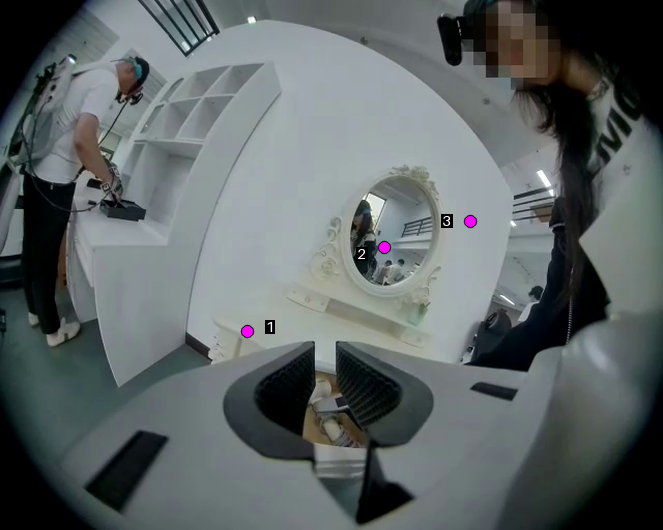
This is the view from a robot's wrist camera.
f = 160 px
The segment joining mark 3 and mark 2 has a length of 22.8 inches.
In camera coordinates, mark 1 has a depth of 13.3 inches.
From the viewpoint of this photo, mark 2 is 29.0 inches away.
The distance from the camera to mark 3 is 27.9 inches.
